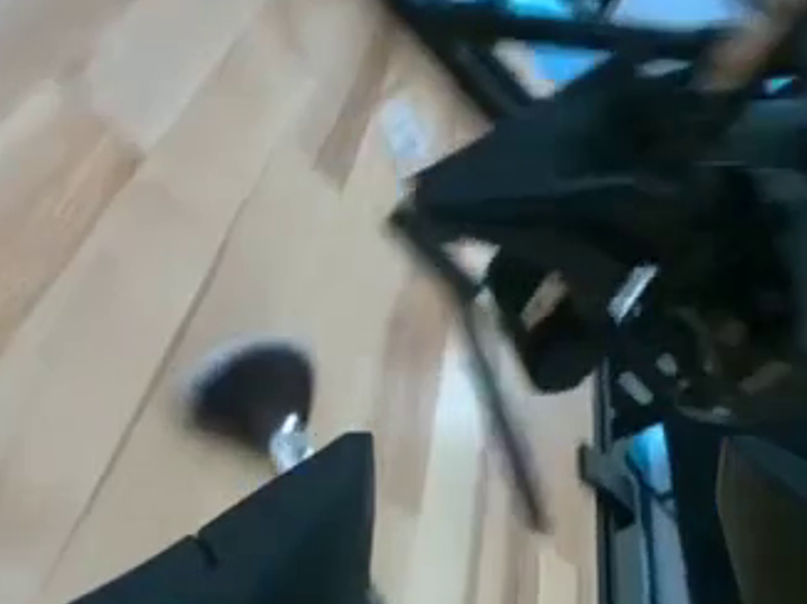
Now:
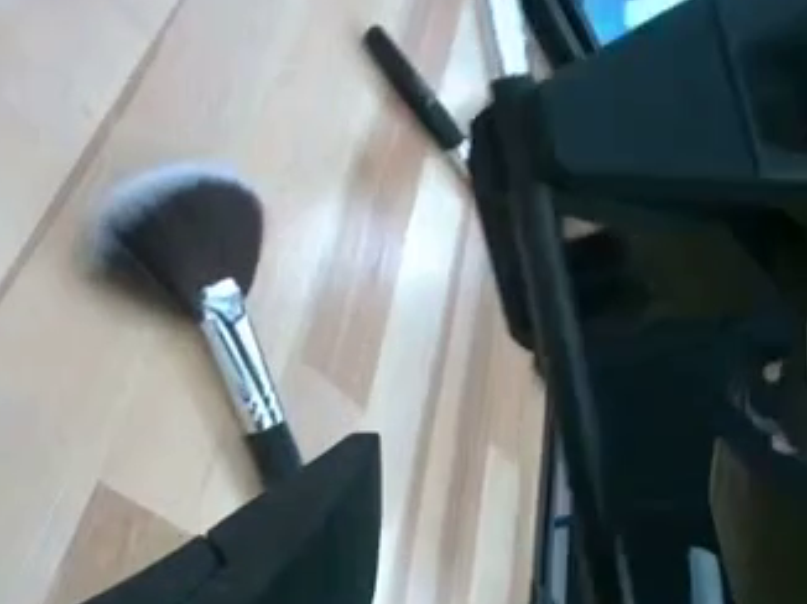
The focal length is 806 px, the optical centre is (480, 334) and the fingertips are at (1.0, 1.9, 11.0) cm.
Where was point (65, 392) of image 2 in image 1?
[172, 510]
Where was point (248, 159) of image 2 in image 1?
[299, 325]
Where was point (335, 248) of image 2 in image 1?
[378, 392]
